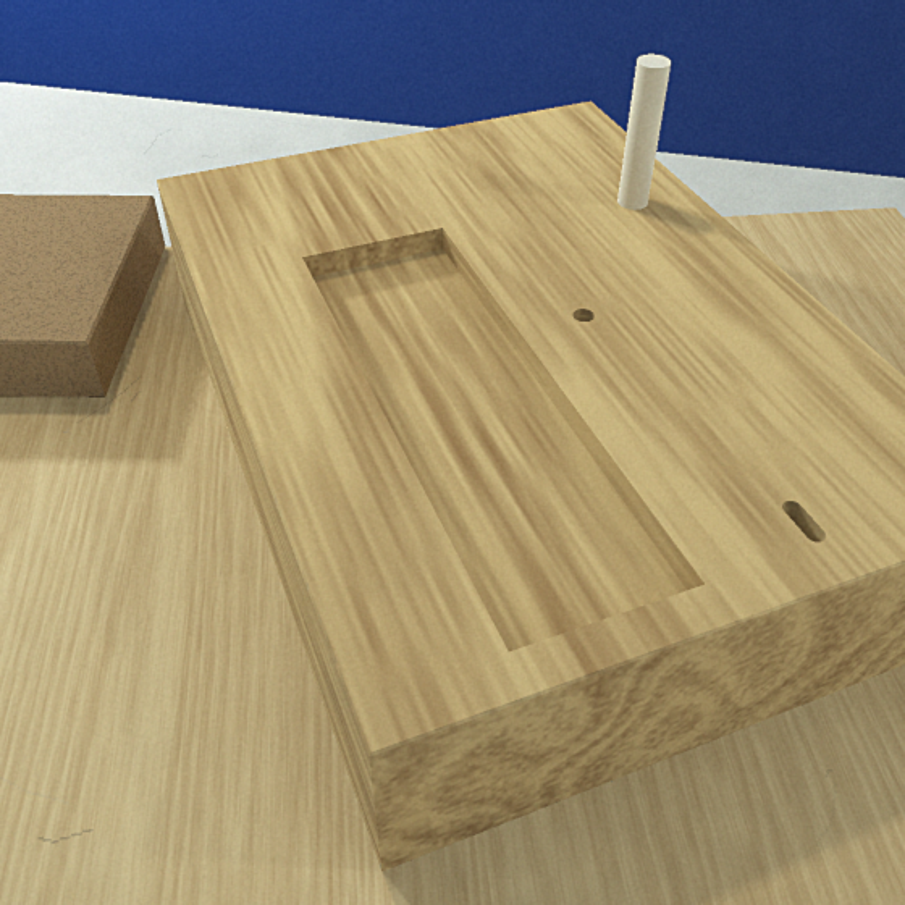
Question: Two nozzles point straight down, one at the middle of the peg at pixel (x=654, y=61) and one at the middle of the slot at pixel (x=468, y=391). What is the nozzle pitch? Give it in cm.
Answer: 10.1 cm.

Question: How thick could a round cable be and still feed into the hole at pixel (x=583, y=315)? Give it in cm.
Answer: 0.6 cm.

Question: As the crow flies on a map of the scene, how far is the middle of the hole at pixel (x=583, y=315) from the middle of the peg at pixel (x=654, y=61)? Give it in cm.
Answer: 6.1 cm.

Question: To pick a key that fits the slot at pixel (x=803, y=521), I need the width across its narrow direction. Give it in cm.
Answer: 0.4 cm.

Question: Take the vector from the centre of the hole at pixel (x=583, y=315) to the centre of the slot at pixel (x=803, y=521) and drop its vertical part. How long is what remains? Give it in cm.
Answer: 8.1 cm.

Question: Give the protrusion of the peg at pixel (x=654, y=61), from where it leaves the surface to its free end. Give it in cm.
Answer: 4.3 cm.

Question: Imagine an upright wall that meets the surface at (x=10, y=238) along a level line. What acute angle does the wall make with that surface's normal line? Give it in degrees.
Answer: 0 degrees.

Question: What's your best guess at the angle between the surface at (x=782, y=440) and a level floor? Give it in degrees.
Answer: 0 degrees.

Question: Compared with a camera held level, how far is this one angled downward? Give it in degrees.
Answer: 44 degrees.

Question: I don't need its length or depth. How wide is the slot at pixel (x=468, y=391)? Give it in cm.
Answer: 4.2 cm.

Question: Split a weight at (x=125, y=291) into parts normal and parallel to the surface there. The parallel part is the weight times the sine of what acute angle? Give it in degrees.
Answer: 90 degrees.

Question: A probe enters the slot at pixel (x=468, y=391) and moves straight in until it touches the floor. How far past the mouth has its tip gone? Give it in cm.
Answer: 0.7 cm.

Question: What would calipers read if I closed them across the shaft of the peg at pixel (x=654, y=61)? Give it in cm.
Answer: 0.9 cm.

